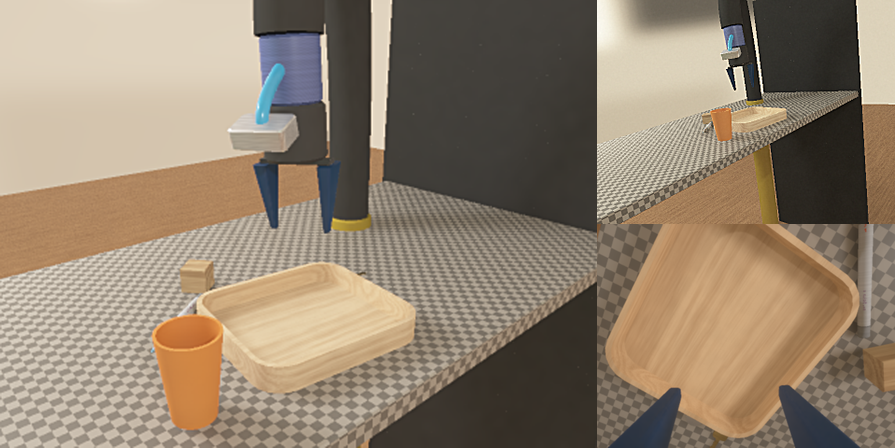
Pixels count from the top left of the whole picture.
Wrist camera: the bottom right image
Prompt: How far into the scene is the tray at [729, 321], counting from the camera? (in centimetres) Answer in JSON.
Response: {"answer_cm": 24.9}

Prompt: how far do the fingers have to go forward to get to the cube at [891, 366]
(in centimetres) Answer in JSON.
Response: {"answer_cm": 8.1}

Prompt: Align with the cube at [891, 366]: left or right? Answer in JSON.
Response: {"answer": "right"}

